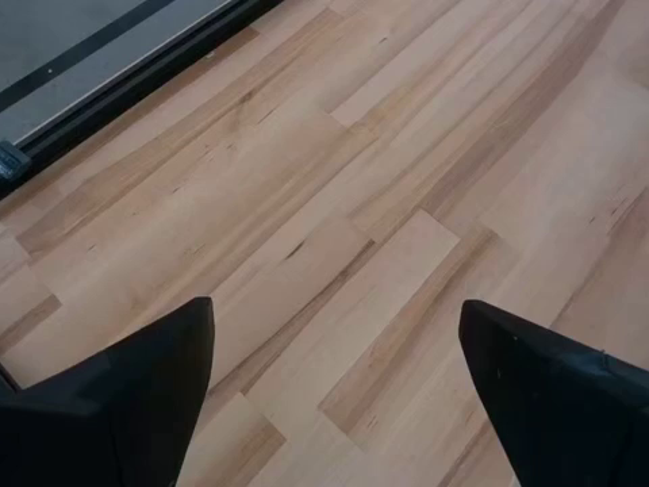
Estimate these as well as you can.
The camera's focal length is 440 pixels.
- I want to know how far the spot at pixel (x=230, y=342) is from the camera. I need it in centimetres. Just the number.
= 32.1
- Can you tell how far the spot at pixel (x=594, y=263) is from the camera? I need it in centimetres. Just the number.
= 37.1
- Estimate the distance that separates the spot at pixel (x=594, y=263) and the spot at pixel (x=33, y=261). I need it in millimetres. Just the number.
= 454
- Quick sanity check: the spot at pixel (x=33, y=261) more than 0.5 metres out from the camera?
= no
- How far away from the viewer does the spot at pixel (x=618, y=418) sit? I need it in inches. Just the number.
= 2.5
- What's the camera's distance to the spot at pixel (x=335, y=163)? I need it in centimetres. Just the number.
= 38.9
